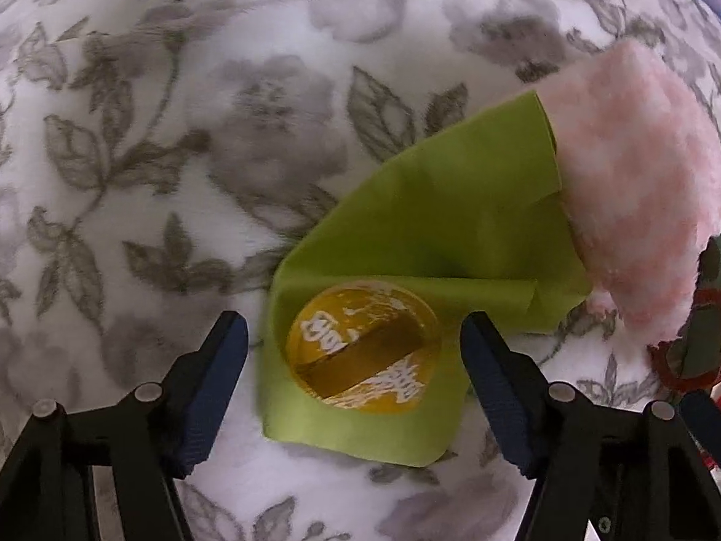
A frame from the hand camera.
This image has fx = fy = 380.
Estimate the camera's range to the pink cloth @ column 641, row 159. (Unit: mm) Depth: 100mm.
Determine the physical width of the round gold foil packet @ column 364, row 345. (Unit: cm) Looks like 4.8cm.
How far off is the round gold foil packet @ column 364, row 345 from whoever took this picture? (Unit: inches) 4.5in from the camera.
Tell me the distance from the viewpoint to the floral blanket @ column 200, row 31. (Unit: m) Approximately 0.145m.
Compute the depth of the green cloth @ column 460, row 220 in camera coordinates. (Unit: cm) I'd say 11.9cm.
